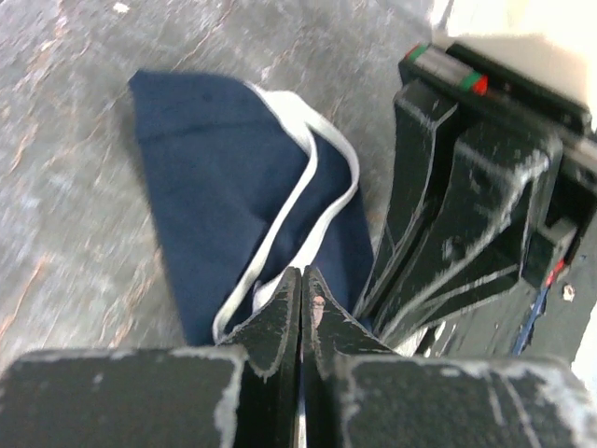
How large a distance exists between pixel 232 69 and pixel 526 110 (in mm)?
135

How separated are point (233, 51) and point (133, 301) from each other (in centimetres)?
12.5

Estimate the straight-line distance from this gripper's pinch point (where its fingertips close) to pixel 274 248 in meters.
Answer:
0.048

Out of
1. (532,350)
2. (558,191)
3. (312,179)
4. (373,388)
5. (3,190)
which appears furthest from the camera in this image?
(532,350)

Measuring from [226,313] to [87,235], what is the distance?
0.217 feet

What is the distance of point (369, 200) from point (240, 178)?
0.074 meters

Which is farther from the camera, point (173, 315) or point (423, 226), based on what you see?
point (173, 315)

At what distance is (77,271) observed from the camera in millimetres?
162

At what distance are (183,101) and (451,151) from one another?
0.118 metres

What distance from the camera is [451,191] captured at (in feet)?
0.420

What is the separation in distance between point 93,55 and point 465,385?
0.191 metres

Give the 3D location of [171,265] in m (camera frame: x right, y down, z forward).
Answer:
(-0.055, 0.018, 0.175)

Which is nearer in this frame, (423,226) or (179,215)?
(423,226)

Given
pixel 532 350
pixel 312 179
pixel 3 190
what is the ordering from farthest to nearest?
pixel 532 350, pixel 312 179, pixel 3 190

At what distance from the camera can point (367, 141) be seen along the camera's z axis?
0.224 m

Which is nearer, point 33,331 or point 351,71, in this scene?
point 33,331

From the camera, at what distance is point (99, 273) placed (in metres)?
0.165

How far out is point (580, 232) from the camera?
0.137 metres

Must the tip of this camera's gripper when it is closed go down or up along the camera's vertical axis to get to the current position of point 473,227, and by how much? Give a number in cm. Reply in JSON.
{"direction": "up", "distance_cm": 1.8}

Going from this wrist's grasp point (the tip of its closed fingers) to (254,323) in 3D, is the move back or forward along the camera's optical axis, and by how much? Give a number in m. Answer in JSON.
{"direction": "back", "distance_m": 0.055}

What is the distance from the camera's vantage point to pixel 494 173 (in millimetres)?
107

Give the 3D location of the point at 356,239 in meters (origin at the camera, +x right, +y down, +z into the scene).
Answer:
(0.031, 0.008, 0.213)

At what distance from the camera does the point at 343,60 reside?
0.223 meters

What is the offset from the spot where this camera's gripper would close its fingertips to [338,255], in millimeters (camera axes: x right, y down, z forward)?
(19, -3, 59)

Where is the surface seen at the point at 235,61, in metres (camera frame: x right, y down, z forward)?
(-0.031, -0.079, 0.197)

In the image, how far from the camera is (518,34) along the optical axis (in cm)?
10.5

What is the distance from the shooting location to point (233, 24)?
7.80 inches
